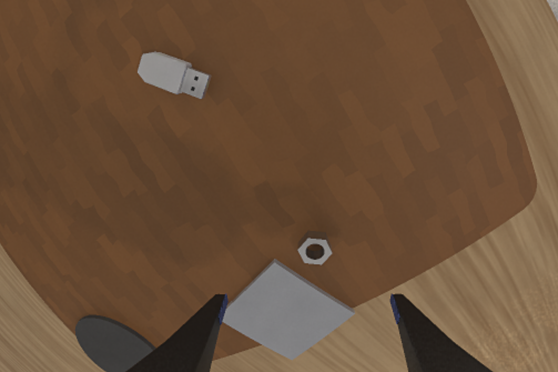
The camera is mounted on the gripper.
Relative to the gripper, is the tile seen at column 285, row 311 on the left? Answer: yes
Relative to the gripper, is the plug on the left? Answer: yes
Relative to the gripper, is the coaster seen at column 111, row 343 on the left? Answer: yes
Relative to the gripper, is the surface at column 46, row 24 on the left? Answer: yes
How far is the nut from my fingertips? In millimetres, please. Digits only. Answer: 40
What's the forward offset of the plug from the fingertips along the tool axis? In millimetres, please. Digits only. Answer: 38
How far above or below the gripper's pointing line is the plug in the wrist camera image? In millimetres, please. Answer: up by 95
